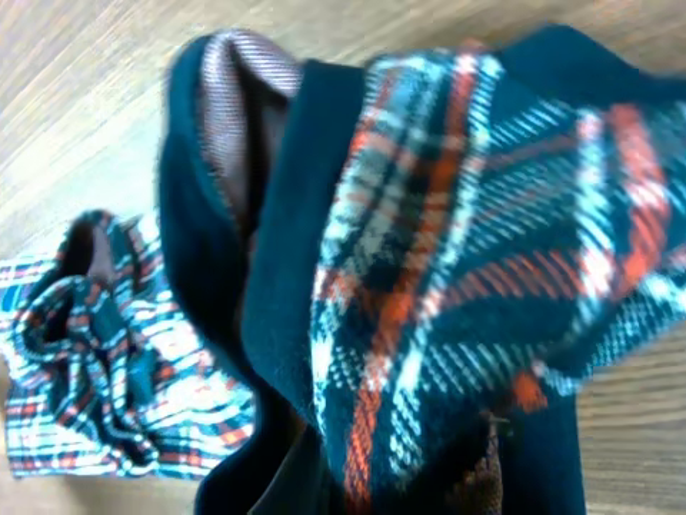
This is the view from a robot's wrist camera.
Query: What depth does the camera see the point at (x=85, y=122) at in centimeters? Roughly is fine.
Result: 33
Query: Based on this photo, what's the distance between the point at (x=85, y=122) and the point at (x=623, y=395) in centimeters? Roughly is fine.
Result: 36
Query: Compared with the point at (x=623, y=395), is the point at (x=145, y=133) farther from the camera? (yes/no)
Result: yes
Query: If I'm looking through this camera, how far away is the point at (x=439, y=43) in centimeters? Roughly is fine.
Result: 18
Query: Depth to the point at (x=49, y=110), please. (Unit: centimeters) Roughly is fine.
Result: 35
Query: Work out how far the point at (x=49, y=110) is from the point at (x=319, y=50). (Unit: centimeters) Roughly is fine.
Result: 25
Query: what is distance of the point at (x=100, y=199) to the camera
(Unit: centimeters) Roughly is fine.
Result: 32
